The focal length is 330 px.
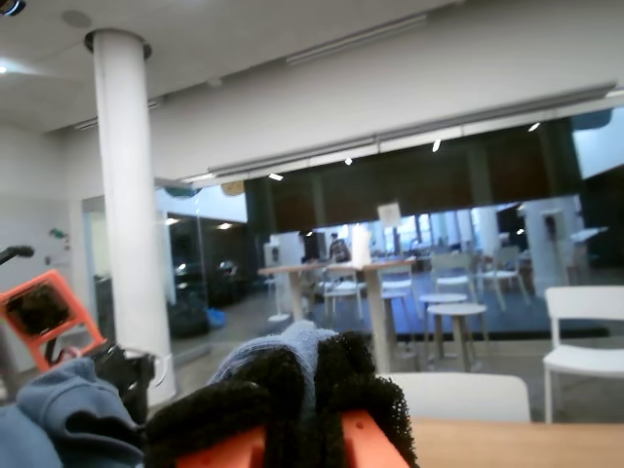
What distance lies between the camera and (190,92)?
289.4 cm

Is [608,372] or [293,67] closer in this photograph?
[608,372]

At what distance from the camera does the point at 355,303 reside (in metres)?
2.732

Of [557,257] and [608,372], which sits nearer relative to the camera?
[608,372]

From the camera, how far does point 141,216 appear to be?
7.682ft

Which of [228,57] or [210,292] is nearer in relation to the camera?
[228,57]

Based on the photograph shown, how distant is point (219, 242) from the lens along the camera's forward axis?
3268mm

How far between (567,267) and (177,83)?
3.207 meters

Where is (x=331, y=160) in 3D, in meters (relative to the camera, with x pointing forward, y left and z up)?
(2.578, -0.370, 0.568)

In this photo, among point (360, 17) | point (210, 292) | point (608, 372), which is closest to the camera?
point (608, 372)

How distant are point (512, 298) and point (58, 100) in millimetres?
4004

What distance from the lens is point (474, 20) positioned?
2100 millimetres

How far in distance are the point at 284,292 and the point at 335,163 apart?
125.6cm

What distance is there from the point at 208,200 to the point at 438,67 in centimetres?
220.1

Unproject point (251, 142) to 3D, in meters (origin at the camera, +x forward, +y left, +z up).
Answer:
(2.749, 0.279, 0.751)

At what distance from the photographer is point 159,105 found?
9.914 ft

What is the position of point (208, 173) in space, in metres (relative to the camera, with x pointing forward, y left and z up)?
(2.928, 0.677, 0.532)

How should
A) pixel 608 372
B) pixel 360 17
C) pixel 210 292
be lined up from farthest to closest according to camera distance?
pixel 210 292
pixel 360 17
pixel 608 372

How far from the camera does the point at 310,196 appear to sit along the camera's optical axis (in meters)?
2.869

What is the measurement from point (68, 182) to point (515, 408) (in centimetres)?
412.2

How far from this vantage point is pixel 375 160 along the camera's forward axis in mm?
2636

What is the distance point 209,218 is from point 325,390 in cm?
328.8

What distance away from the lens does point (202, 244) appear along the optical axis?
131.38 inches
